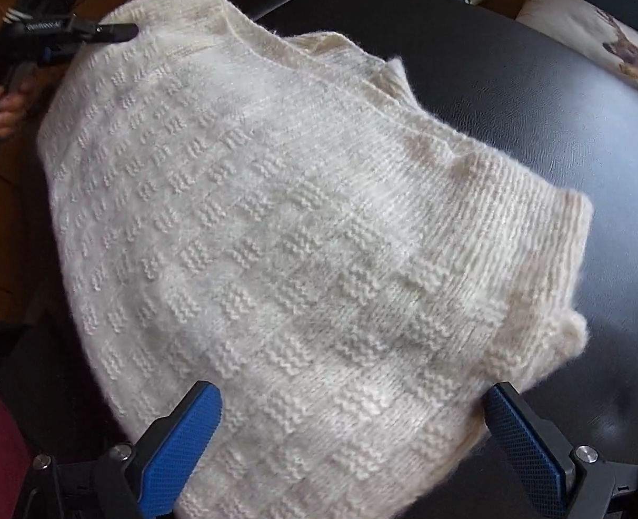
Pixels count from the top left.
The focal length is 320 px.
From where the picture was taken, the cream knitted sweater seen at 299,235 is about 0.155 meters away.
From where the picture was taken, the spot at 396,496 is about 0.106 meters away.
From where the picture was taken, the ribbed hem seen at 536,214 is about 0.143 meters away.
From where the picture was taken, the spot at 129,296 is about 0.158 meters away.
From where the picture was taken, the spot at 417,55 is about 0.259 meters away.
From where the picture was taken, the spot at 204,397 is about 0.107 meters away.
